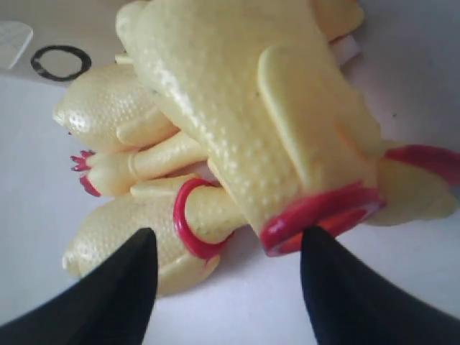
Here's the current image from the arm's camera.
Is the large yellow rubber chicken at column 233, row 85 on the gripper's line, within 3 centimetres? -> no
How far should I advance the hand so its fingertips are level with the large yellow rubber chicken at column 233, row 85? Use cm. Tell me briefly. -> Close to 2.4 centimetres.
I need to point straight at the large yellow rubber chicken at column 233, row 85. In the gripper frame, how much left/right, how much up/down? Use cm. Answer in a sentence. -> It's 0.3 centimetres to the right and 5.2 centimetres up.
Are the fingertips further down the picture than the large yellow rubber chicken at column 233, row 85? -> Yes.
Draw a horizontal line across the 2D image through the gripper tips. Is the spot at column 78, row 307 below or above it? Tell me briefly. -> The spot at column 78, row 307 appears below the gripper tips in the 2D image.
